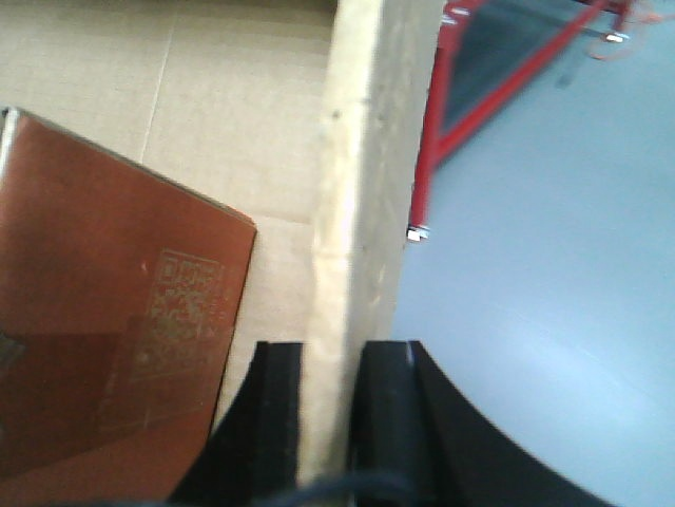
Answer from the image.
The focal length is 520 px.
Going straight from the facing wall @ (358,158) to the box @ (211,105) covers 8.2 inches.
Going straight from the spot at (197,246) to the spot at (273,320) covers 2.5 inches.
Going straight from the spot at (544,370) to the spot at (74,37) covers 40.6 inches.
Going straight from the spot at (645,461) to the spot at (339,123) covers 48.1 inches.
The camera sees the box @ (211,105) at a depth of 11.4 inches.
